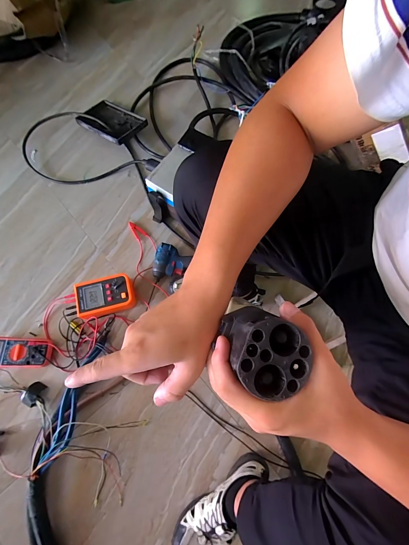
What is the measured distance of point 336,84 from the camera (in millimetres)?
220

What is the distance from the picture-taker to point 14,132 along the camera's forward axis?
1060mm

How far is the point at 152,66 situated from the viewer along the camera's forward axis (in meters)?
1.183

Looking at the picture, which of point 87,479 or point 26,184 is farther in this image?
point 26,184

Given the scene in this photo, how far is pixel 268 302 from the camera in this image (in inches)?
32.16

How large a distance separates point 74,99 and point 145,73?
351 millimetres

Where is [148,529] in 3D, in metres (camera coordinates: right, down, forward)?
(-0.141, 0.648, 0.630)

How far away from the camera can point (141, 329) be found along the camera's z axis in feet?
0.756

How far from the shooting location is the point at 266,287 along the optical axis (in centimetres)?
81.2

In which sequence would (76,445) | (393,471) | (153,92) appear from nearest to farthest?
(393,471)
(76,445)
(153,92)

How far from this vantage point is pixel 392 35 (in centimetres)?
15.9

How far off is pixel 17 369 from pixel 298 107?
889 millimetres

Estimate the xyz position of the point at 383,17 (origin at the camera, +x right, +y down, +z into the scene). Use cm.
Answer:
(11.0, -15.7, 15.5)

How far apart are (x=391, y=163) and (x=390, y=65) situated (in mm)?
279

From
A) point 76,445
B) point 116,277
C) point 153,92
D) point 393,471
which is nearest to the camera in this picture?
point 393,471

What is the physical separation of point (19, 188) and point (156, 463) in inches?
41.53

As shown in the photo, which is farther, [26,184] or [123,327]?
[26,184]

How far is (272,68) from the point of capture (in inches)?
42.28

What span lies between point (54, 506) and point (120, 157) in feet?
3.541

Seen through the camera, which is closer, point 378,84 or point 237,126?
point 378,84

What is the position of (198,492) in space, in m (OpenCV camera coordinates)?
(-0.015, 0.577, 0.654)

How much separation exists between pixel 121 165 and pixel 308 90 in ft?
2.839

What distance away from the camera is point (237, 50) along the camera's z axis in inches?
45.16
